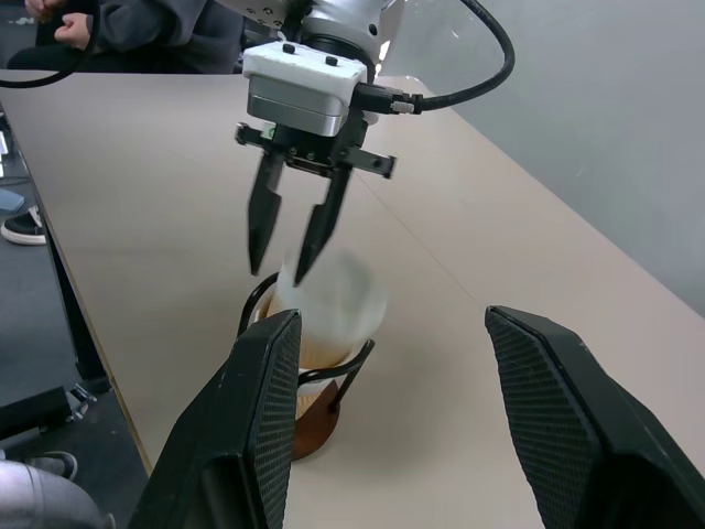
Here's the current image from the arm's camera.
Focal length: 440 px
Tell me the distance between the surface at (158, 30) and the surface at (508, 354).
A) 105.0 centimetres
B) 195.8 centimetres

A

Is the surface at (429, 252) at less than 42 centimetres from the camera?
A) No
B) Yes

A

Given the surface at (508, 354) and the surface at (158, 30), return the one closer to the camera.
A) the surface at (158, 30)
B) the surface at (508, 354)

B

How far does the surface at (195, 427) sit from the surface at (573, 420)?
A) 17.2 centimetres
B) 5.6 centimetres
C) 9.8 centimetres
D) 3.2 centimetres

B

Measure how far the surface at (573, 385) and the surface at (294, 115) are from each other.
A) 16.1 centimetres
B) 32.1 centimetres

A

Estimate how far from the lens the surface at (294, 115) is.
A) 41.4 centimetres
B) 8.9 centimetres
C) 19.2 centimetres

C

